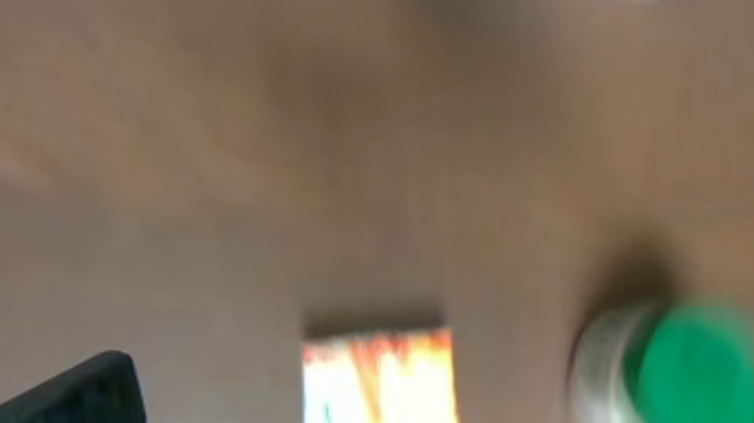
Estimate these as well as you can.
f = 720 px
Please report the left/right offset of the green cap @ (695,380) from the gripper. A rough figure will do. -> Looks like 10 cm to the right.
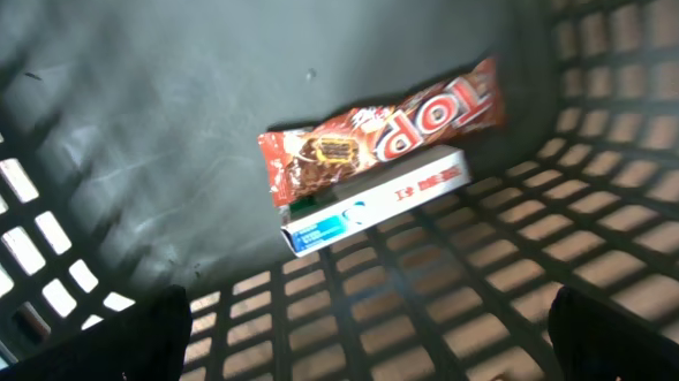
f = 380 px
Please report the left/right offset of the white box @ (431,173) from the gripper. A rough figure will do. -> Looks like 4 cm to the right.
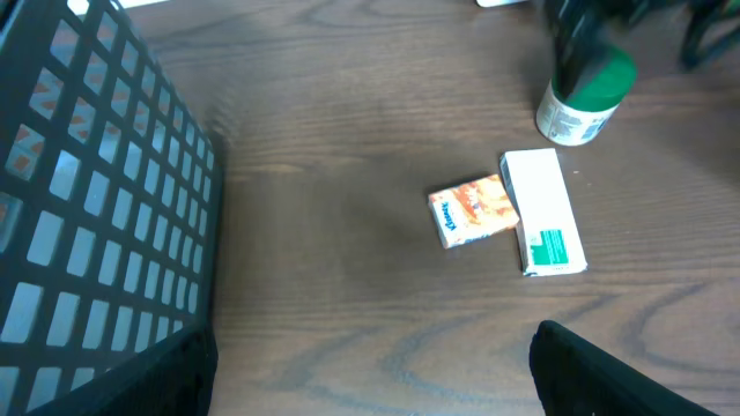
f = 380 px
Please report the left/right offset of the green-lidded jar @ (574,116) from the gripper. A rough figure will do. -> Looks like 19 cm to the right.
